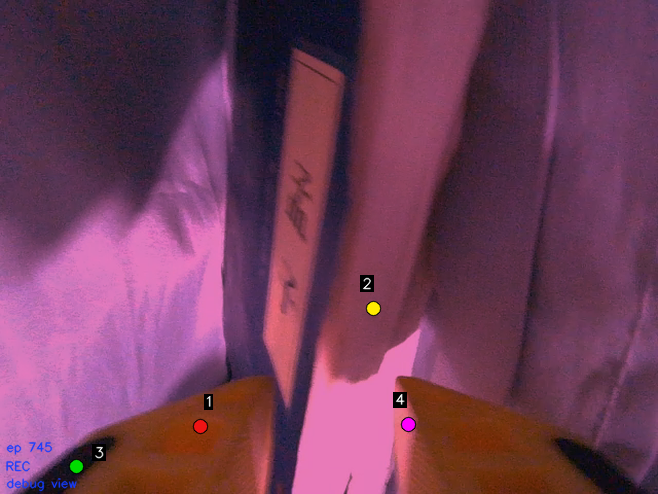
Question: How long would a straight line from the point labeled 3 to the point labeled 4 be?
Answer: My estimate is 2.1 in.

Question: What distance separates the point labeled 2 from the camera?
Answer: Somewhere near 3.6 in.

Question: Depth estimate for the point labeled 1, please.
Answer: Looks like 2.8 in.

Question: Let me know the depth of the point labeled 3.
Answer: That's 2.2 in.

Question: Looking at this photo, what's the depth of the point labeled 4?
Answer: 2.8 in.

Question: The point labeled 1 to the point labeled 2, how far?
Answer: roughly 1.7 in

